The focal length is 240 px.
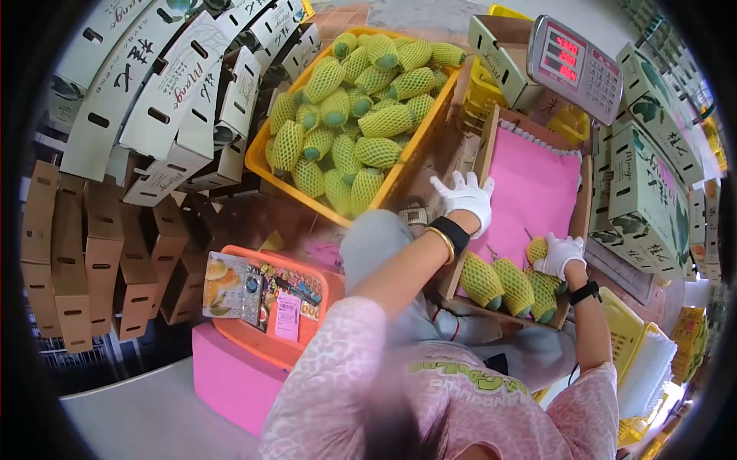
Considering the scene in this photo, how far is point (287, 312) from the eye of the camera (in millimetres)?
612

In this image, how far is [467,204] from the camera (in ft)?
1.10

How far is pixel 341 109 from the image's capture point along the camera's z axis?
1.612 feet

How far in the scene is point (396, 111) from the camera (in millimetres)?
479

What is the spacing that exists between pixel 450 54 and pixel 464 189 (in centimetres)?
42.2

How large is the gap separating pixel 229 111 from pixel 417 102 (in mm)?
469

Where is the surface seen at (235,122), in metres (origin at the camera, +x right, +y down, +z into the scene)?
(-0.351, -0.273, 0.458)

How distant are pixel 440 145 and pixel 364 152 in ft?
1.50

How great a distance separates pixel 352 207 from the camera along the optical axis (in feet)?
1.88

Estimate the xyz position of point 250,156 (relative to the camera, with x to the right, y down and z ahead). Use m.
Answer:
(-0.346, -0.207, 0.553)

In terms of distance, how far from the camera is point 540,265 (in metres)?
0.40

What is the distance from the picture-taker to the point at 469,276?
41.2 centimetres

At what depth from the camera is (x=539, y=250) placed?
16.28 inches

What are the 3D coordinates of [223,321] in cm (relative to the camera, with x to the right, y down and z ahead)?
(-49.4, 28.7, 59.8)

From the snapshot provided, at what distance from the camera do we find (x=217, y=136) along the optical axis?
1.514ft

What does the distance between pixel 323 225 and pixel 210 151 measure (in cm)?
49.3
